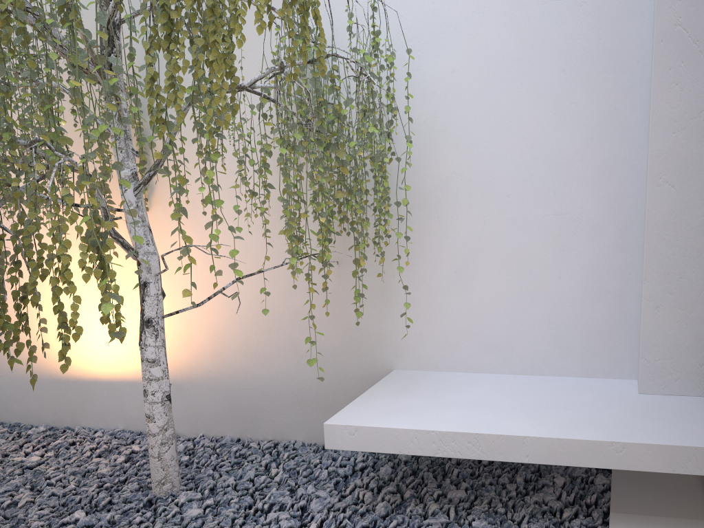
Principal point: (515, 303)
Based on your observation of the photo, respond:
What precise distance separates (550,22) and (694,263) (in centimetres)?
117

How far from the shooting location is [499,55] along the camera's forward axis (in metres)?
2.47

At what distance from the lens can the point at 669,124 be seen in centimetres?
222

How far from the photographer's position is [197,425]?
3.09 meters

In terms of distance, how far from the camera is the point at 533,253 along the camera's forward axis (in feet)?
8.51

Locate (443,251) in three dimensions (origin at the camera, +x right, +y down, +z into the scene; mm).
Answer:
(-335, -236, 2670)

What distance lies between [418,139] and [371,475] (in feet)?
4.99

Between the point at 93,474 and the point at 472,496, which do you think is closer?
the point at 472,496

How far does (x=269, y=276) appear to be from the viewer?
2855 millimetres

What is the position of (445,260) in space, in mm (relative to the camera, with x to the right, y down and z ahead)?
(-326, -198, 2676)

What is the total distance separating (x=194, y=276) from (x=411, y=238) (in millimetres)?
1177

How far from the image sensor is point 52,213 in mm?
1404

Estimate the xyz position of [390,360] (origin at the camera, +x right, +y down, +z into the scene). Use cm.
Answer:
(-60, 28, 282)

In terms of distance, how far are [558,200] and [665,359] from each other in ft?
2.71

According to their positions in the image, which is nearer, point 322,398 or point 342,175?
point 342,175

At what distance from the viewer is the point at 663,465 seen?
6.40 feet

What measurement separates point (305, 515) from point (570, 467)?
1.14m

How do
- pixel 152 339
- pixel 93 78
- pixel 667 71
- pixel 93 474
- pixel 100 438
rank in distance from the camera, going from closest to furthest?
1. pixel 93 78
2. pixel 667 71
3. pixel 152 339
4. pixel 93 474
5. pixel 100 438

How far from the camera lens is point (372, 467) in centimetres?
274

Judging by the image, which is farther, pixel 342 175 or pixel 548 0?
pixel 548 0

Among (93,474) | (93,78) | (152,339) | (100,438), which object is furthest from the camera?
(100,438)

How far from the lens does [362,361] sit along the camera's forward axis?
2846 mm

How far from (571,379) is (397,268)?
0.94 metres
